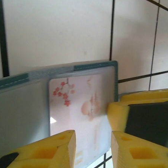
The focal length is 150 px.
| point x=57, y=54 depth estimate | 0.115 m |
| point-to-point distance the pale card at x=79, y=109–point x=35, y=50 | 0.062 m |
| range to the pale card at x=79, y=109 | 0.133 m |
| point x=35, y=50 depth from viewpoint | 0.103 m |
| point x=62, y=115 distance from viewpoint | 0.123 m |
| distance between point x=15, y=58 and point x=62, y=115 | 0.056 m |
| spatial distance point x=74, y=8 to point x=166, y=124 | 0.110 m |
